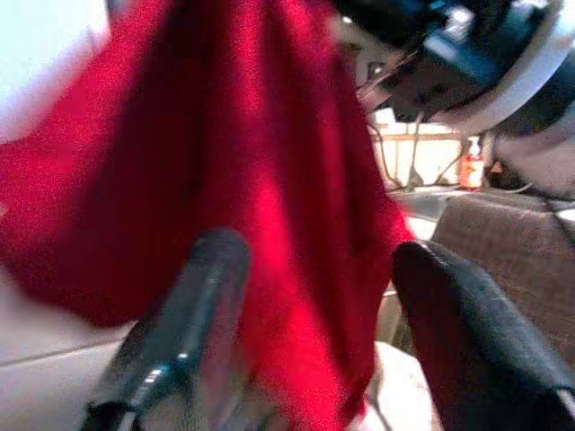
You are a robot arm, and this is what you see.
Question: is the camera less than 100 cm away from the spot at x=510, y=255
Answer: Yes

Question: Would you say the spot at x=552, y=285 or the spot at x=185, y=316 is farther from the camera? Reply in plain English.
Answer: Between the spot at x=552, y=285 and the spot at x=185, y=316, the more distant from the lens is the spot at x=552, y=285.

Question: How far is the spot at x=226, y=254 from where the picture was taken? Reply in plain English.
Answer: The spot at x=226, y=254 appears at a camera distance of 8.2 cm.

Question: The spot at x=472, y=223 — depth? Reply in plain English.
Answer: The estimated depth of the spot at x=472, y=223 from the camera is 61.9 cm.

Question: Give me the range from the camera to the spot at x=207, y=296. Reply in plain English.
Answer: The camera is separated from the spot at x=207, y=296 by 6.6 cm.

Question: From this vantage point, how far off is the spot at x=395, y=271? Reply in plain English.
Answer: The spot at x=395, y=271 lies at roughly 10.3 cm from the camera.

Question: How far is the spot at x=226, y=254 to the spot at x=510, y=255? Reply in plain English.
Answer: Taking depth into account, the spot at x=226, y=254 and the spot at x=510, y=255 are 58.4 cm apart.

Question: How far is the spot at x=207, y=296 away from the spot at x=185, y=316? Reply in plain English.
Answer: distance from the spot at x=207, y=296 to the spot at x=185, y=316 is roughly 0.6 cm

